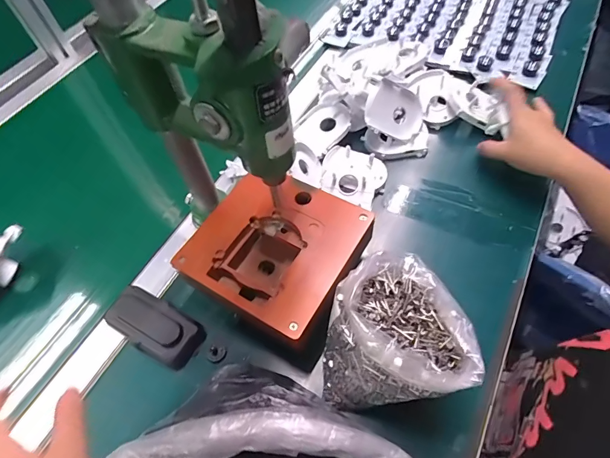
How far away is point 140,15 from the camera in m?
0.26

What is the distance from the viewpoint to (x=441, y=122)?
528 mm

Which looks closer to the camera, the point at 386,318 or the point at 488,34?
the point at 386,318

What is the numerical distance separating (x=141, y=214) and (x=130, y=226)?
0.171 feet

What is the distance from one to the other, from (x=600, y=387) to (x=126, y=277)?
1.16 metres

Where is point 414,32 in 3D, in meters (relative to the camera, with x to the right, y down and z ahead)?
(0.181, -0.327, 0.632)

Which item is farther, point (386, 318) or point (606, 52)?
point (606, 52)

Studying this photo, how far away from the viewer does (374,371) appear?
0.30 meters

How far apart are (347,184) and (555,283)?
36.0 centimetres

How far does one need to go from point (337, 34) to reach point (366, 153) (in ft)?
0.91

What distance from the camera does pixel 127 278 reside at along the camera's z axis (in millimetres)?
1145

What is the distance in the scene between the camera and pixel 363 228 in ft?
1.26

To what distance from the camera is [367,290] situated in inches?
12.98

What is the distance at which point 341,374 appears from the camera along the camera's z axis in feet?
1.08

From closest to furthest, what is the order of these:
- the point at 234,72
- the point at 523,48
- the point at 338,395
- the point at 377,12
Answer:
the point at 234,72 < the point at 338,395 < the point at 523,48 < the point at 377,12

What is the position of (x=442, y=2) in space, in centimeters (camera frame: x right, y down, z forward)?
(23.6, -38.8, 65.2)

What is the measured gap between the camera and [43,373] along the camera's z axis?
39.7 cm

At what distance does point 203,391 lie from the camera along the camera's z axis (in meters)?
0.35

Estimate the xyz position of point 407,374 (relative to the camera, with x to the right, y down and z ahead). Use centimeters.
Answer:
(7.7, 10.9, 28.5)

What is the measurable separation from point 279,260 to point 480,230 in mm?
240

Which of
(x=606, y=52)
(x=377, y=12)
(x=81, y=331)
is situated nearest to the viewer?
(x=81, y=331)

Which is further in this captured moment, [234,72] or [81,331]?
[81,331]

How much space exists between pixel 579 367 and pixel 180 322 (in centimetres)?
33.7
